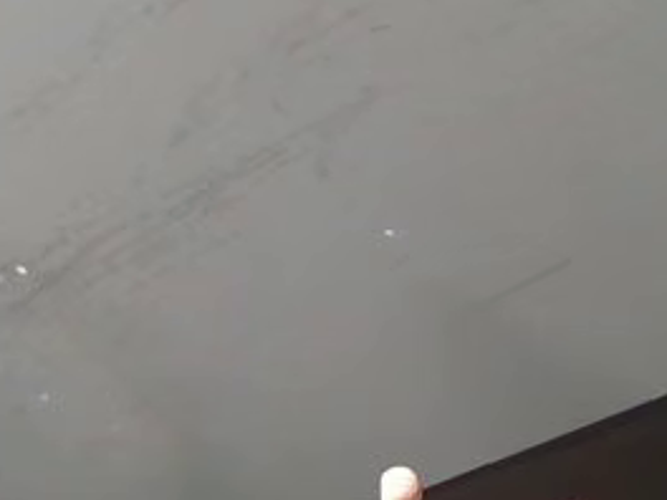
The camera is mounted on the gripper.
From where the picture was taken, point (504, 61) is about 0.686m away.
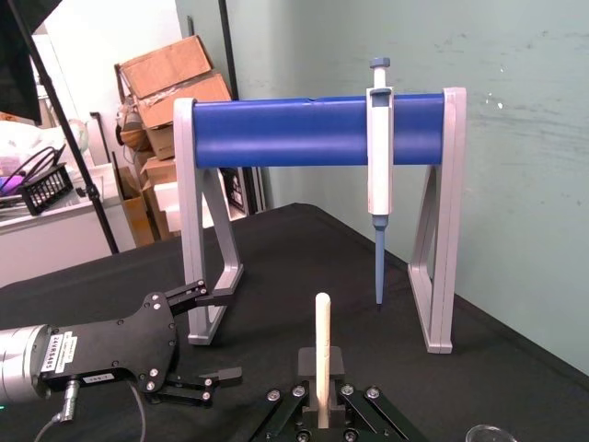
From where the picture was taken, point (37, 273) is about 1.060m away.
